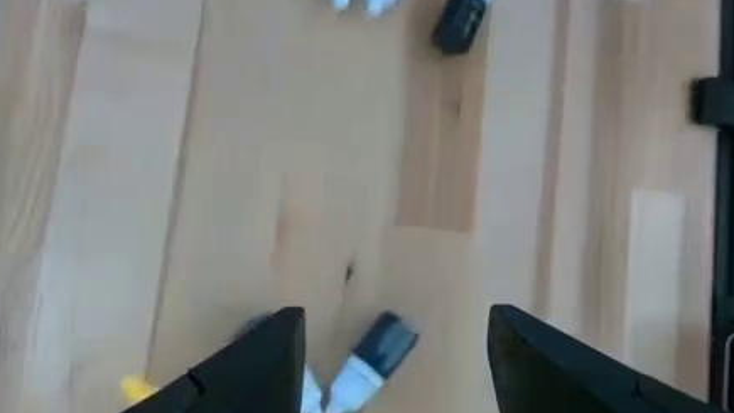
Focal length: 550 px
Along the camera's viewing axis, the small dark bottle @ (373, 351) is 22 centimetres out.
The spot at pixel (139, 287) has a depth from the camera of 21 centimetres.
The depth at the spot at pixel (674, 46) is 31 centimetres.
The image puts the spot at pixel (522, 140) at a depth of 27 centimetres.
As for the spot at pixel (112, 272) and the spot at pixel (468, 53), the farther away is the spot at pixel (468, 53).
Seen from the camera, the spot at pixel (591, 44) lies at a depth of 29 centimetres.
